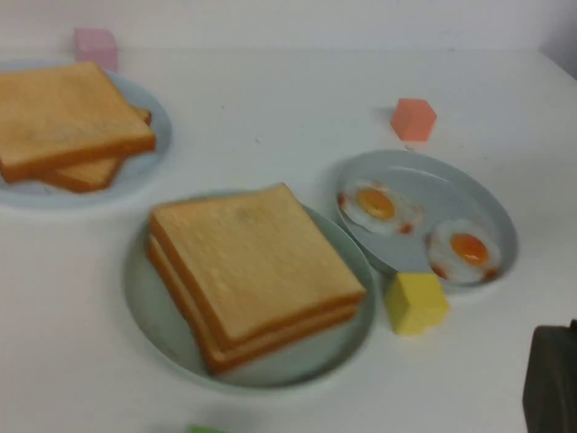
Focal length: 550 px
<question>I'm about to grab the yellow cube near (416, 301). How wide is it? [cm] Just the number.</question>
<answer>4.7</answer>
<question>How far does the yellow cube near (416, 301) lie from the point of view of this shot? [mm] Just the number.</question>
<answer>417</answer>
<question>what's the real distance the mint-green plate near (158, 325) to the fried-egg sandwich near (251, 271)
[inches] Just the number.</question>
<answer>2.7</answer>
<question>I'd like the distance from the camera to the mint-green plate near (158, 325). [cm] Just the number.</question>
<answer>36.8</answer>
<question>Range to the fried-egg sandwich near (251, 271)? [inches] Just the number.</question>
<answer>14.8</answer>
